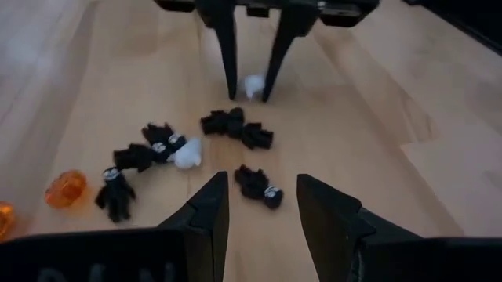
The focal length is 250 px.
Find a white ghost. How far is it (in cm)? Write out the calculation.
Position in the image: (187, 155)
Endpoints: (174, 153), (200, 153)
Size in the image = 200 - 174 = 26 px
Real size ≈ 1.7 cm
Depth = focal length · real size / size in the image = 250 · 1.7 / 26 = 16.3 cm
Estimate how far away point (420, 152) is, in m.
0.188
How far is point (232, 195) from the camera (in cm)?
15.9
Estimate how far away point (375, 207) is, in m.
0.157
